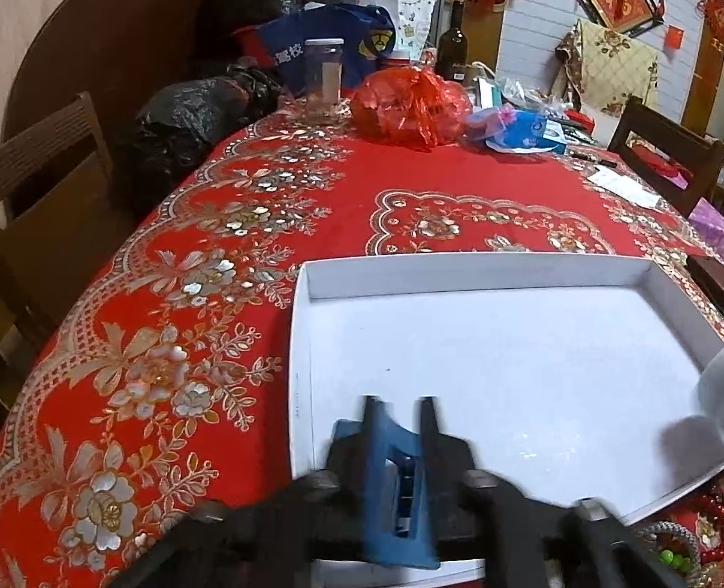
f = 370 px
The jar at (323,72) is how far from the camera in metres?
0.634 meters
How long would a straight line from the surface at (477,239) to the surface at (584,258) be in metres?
0.109 meters
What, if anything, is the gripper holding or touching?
A blue object with a dark middle section.
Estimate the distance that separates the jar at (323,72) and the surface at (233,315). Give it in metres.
0.582 meters
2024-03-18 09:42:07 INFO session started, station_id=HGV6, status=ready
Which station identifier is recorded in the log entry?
The recorded station identifier is HGV6.
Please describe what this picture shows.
A gripper is positioned over a shallow white tray on a table with a red floral tablecloth, with bags, a bottle and other household items towards the far end.
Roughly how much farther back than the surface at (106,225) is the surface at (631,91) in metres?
1.301 meters
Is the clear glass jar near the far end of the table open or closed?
Closed with a lid.
